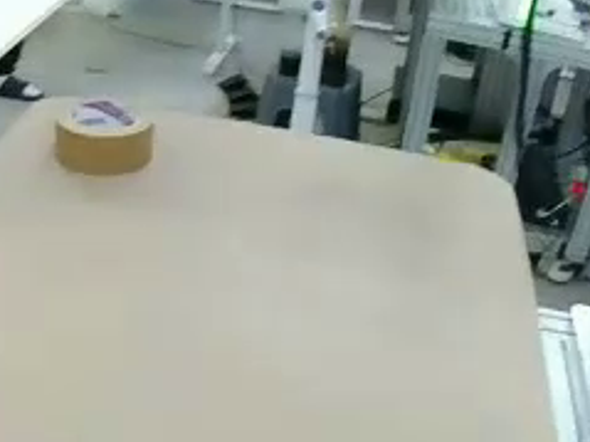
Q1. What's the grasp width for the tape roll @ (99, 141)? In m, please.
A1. About 0.104 meters across.

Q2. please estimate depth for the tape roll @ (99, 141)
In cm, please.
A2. I'd say 93.1 centimeters.

